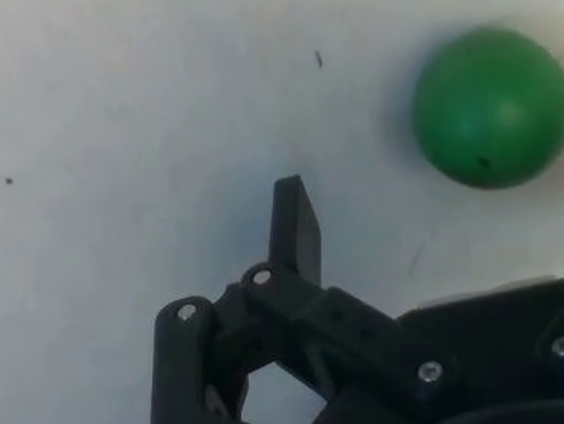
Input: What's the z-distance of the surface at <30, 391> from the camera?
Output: about 15.0 in
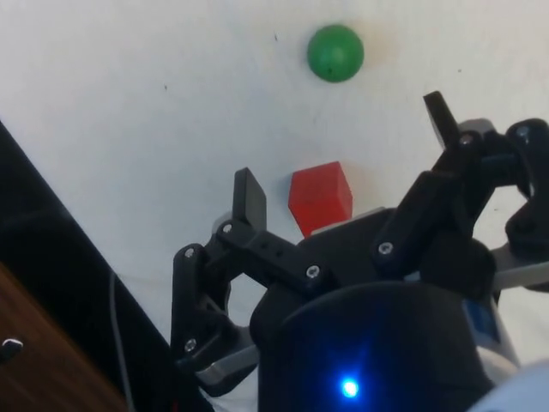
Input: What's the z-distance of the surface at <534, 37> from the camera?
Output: about 15.9 in
